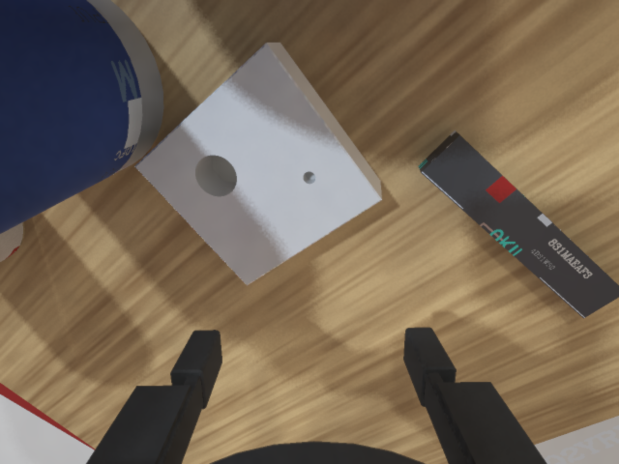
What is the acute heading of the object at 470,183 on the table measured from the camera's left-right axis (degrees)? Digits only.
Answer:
39
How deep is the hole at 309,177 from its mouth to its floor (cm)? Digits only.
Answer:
0.4
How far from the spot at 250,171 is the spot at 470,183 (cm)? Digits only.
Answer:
7.3
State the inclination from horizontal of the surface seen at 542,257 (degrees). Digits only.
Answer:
0
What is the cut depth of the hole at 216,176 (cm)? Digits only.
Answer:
1.5
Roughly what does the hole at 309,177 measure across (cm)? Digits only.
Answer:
0.4
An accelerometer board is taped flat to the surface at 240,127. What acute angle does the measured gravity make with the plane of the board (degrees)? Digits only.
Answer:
90
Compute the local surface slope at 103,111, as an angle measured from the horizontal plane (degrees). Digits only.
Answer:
90
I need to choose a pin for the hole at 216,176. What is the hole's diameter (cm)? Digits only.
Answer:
1.4
